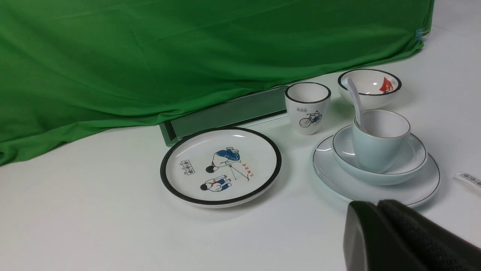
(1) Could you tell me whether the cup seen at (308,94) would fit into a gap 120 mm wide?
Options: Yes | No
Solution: Yes
